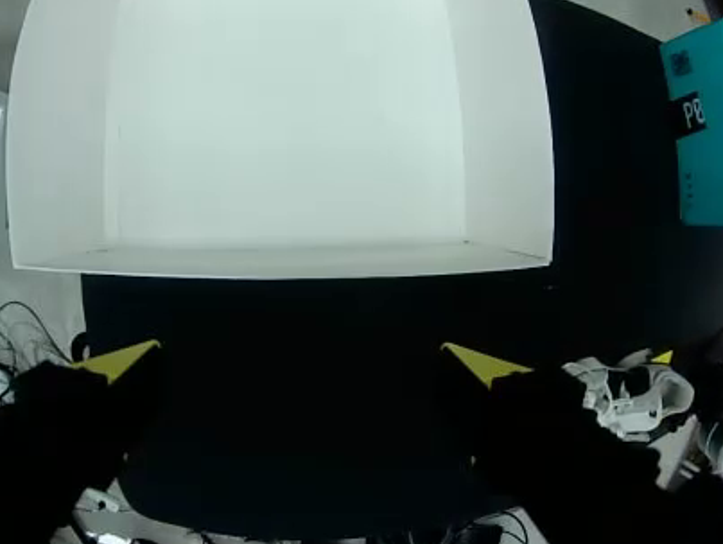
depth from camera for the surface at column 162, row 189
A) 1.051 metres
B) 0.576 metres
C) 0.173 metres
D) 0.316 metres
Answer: D
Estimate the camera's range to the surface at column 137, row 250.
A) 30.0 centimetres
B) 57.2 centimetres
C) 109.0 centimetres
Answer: A
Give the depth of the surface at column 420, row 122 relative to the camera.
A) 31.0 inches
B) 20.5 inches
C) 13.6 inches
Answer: C
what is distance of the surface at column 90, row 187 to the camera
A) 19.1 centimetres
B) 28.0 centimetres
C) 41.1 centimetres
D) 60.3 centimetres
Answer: B
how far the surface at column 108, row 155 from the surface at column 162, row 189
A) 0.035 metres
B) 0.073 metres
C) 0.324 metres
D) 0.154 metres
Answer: B
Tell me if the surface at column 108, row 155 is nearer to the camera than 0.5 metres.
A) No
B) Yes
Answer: B
